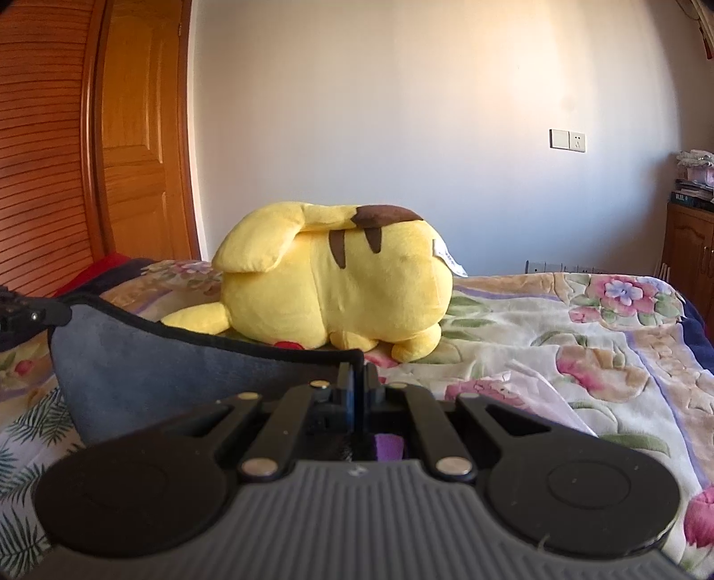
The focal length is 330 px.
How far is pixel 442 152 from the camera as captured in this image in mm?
1253

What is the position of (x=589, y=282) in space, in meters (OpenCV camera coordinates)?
(0.504, -0.024, 0.597)

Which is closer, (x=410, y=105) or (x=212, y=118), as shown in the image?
(x=410, y=105)

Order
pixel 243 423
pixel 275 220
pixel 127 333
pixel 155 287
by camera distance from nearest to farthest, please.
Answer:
pixel 243 423 < pixel 127 333 < pixel 275 220 < pixel 155 287

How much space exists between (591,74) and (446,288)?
1350 millimetres

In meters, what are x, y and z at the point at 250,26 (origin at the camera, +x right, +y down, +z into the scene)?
(-0.562, -1.370, 1.217)

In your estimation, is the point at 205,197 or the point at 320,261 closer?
the point at 320,261

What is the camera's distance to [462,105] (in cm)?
115.1

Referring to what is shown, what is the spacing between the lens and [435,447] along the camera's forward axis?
0.202ft

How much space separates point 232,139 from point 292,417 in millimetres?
1749

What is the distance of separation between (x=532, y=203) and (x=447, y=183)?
376mm

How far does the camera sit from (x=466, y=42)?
3.387 feet

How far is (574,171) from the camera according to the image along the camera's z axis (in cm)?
109.9

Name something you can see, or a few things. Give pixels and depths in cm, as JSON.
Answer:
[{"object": "floral bedspread", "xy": [580, 339], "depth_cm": 44.8}]

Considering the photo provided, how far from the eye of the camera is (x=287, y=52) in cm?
124.1

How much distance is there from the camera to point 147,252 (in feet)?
4.485

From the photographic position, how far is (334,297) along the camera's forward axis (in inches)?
18.38

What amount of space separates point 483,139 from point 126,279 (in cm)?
133.9
